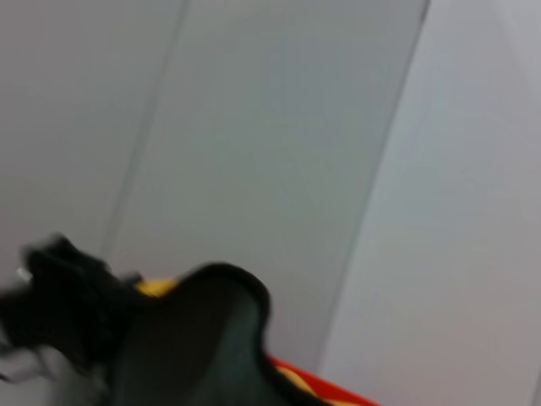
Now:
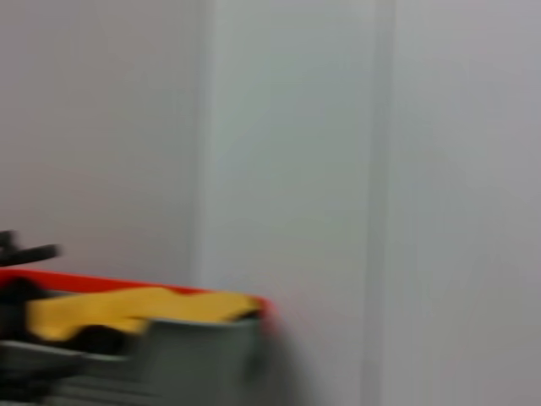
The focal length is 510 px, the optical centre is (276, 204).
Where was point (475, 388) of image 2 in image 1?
out of view
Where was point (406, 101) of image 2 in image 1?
out of view
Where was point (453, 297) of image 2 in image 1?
out of view
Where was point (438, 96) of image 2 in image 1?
out of view
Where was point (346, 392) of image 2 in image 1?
out of view
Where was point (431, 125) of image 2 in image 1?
out of view
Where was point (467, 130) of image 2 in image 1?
out of view
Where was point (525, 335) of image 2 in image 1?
out of view
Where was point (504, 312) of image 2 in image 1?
out of view
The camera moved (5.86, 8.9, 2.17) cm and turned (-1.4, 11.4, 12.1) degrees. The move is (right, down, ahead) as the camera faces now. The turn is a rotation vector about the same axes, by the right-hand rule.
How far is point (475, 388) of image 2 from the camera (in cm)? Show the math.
In image 1: out of view, so can't triangulate
Estimated depth: about 46.4 cm
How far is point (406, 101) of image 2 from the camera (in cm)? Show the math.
In image 1: out of view, so can't triangulate
Estimated depth: about 52.4 cm
